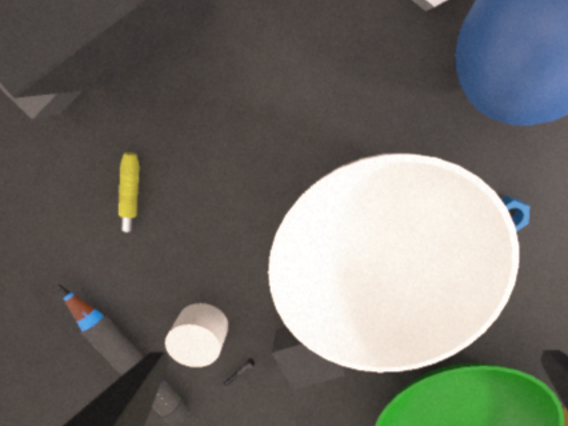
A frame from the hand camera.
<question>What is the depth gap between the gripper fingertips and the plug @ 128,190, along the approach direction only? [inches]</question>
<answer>4.9</answer>
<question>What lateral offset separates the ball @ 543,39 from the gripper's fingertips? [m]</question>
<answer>right: 0.072</answer>
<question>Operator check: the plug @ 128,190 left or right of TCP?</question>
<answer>left</answer>
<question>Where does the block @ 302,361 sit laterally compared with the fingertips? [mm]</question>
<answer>left: 25</answer>
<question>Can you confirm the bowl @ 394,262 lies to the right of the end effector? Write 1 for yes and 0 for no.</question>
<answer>1</answer>
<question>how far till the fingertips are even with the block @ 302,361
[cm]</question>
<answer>10.8</answer>
